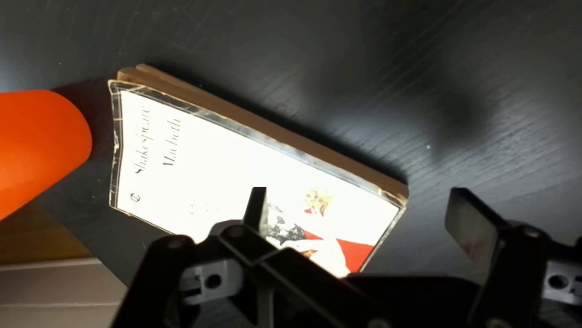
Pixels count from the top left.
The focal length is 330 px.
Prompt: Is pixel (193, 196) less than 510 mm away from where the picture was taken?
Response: yes

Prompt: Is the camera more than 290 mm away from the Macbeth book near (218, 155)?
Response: no

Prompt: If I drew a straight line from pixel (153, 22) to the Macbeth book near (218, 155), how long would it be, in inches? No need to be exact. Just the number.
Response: 3

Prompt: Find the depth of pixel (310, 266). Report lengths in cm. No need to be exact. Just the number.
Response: 9

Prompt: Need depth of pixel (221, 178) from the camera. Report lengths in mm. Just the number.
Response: 204

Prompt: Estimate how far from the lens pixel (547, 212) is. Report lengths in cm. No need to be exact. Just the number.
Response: 18

